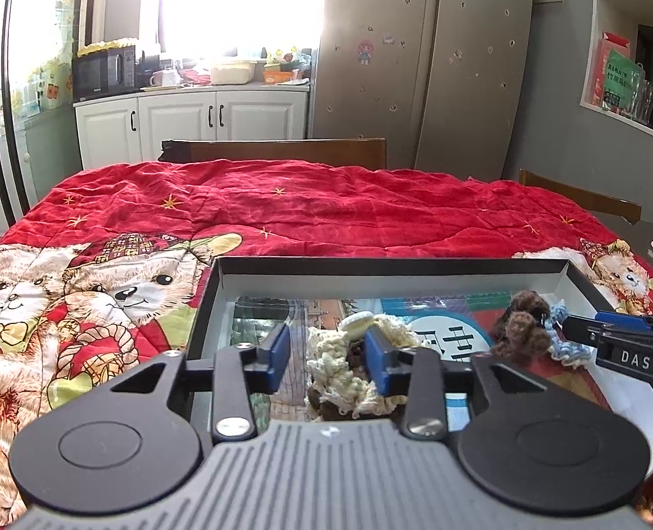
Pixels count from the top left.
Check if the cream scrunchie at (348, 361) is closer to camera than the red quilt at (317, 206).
Yes

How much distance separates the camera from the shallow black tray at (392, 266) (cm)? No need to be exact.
Its depth is about 24 cm.

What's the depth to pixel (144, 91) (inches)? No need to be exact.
53 in or so.

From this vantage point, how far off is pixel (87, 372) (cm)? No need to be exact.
I'd estimate 17 cm.

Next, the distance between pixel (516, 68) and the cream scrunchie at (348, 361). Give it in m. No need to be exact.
Roughly 1.53 m in a straight line.

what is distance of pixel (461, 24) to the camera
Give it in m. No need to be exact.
Depth: 0.98 m.

